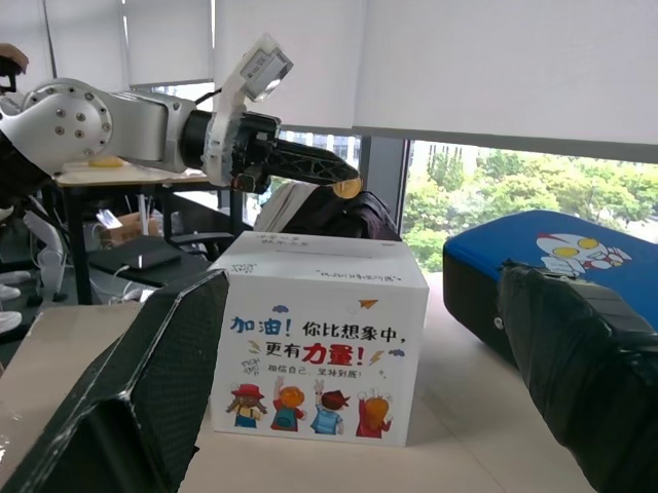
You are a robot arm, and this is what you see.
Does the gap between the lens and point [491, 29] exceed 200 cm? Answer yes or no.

no

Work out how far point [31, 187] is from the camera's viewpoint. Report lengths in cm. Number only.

32

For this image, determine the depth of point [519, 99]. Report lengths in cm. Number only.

78

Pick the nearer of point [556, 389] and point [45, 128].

point [556, 389]

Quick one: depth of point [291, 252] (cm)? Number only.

35

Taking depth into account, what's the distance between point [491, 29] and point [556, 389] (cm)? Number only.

93

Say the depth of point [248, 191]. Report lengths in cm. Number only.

35

